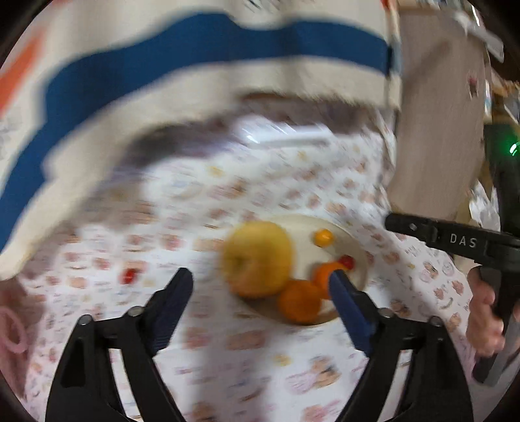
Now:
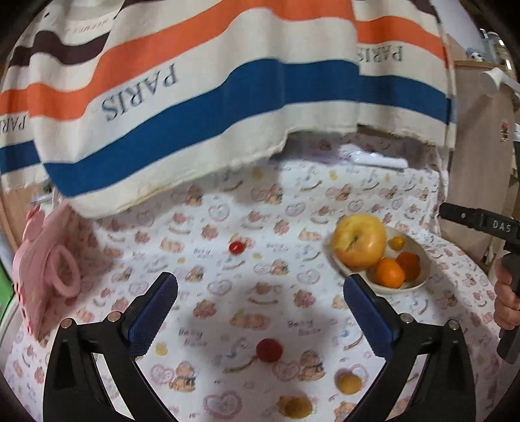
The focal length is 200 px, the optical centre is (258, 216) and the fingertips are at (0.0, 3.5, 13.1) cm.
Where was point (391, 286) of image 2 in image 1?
[301, 319]
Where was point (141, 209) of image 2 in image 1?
[40, 256]
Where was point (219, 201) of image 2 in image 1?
[93, 232]
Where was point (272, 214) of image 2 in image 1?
[151, 232]
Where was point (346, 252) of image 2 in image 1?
[231, 281]
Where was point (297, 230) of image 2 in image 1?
[191, 241]
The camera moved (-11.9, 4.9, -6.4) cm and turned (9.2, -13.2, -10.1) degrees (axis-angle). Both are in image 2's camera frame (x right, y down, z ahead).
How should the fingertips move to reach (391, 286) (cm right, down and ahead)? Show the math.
Same point in image 1: (301, 319)
Lens distortion: large, but it mostly cancels out here
Without the rotation = (301, 319) rotated by (-9.2, 13.2, 10.1) degrees = (334, 386)
Parallax in y = 386 - 286 = 100 px
Pixels from centre = 386 - 216 = 170 px
Depth = (focal length * move down - pixels from centre * move ahead) / parallax = (200 * 4.9 - 170 * (-6.4)) / 100 = (980 - (-1088)) / 100 = 2068 / 100 = 20.7 cm
Right of the camera: about 17.3 cm
Down from the camera: about 9.1 cm
Offset = (right, down, depth) - fingertips = (17.3, 9.1, 20.7) - (0.0, 3.5, 13.1) = (17.3, 5.6, 7.6) cm
Between the fingers? no
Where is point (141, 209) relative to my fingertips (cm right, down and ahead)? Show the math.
Same point in image 1: (40, 256)
Lens distortion: large, but it mostly cancels out here
Without the rotation = (40, 256) rotated by (-9.2, 13.2, 10.1) degrees = (112, 250)
Parallax in y = 250 - 209 = 41 px
Pixels from centre = 250 - 216 = 34 px
Depth = (focal length * move down - pixels from centre * move ahead) / parallax = (200 * 4.9 - 34 * (-6.4)) / 41 = (980 - (-217.6)) / 41 = 1197.6 / 41 = 29.2 cm
Right of the camera: about -19.4 cm
Down from the camera: about -1.2 cm
Offset = (right, down, depth) - fingertips = (-19.4, -1.2, 29.2) - (0.0, 3.5, 13.1) = (-19.4, -4.7, 16.1) cm
Between the fingers? no
